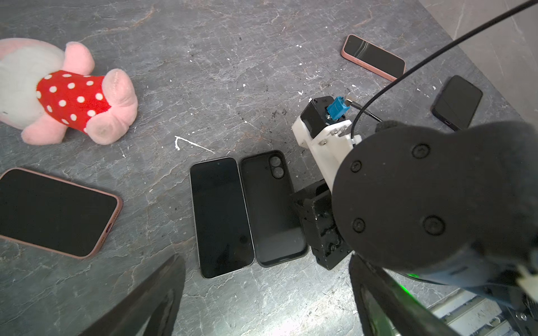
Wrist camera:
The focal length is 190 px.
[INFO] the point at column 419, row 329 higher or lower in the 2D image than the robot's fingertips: lower
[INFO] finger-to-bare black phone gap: 18 cm
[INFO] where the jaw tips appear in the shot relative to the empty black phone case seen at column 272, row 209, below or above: below
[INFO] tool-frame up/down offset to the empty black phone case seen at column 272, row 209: 10 cm down
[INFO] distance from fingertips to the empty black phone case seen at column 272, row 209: 19 cm
